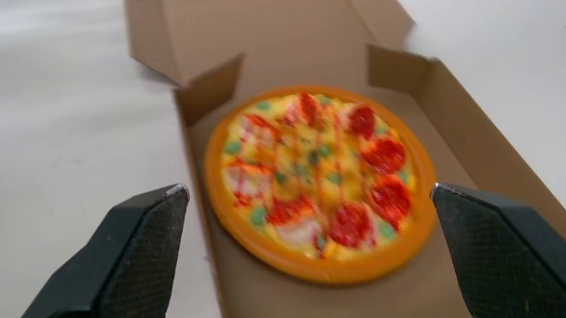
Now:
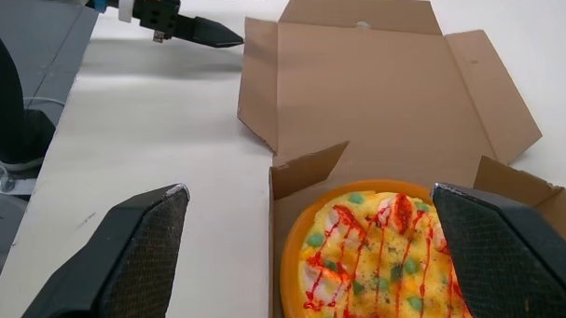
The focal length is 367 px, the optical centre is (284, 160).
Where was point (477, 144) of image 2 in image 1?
[365, 44]
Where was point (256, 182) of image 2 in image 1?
[165, 113]
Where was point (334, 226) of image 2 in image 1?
[247, 131]
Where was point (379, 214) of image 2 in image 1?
[287, 114]
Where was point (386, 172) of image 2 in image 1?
[288, 82]
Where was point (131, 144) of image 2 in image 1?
[20, 104]
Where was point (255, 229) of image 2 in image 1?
[173, 155]
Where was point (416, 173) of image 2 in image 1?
[315, 78]
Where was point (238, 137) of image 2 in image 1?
[136, 77]
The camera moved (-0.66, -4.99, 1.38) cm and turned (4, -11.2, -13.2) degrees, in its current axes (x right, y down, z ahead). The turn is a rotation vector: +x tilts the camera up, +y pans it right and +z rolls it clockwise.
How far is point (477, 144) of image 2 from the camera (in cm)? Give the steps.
In image 1: (365, 44)
Lens distortion: small
Without the rotation = (365, 44) rotated by (-4, 11.2, 13.2) degrees = (465, 95)
Shift in y = 95 − 144 = -49 px
Pixels from centre = 95 − 160 = -65 px
Depth = (focal length × move down − pixels from centre × move ahead) / shift = (367 × (-4.99) − (-65) × 1.38) / (-49) = (-1831.33 − (-89.7)) / (-49) = -1741.63 / (-49) = 35.5 cm
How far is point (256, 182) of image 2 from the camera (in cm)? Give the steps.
In image 1: (165, 113)
Lens distortion: small
Without the rotation = (165, 113) rotated by (-4, 11.2, 13.2) degrees = (251, 123)
Shift in y = 123 − 182 = -59 px
Pixels from centre = 123 − 160 = -37 px
Depth = (focal length × move down − pixels from centre × move ahead) / shift = (367 × (-4.99) − (-37) × 1.38) / (-59) = (-1831.33 − (-51.06)) / (-59) = -1780.27 / (-59) = 30.2 cm
